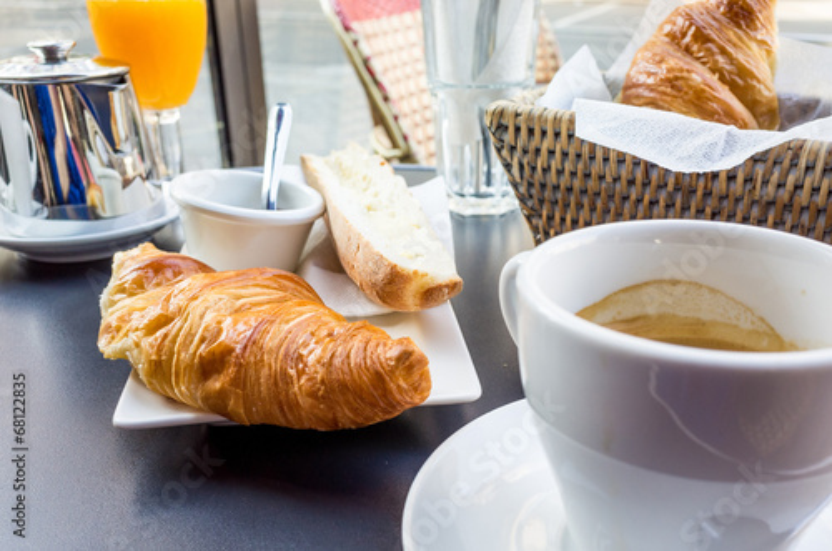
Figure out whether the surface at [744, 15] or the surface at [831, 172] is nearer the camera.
The surface at [831, 172].
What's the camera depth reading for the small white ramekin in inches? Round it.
Approximately 23 in.
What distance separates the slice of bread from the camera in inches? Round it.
Approximately 24 in.
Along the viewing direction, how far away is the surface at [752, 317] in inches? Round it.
Approximately 17 in.
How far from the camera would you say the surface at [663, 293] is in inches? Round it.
Approximately 17 in.
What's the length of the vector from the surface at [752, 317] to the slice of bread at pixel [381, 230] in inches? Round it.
Approximately 9 in.
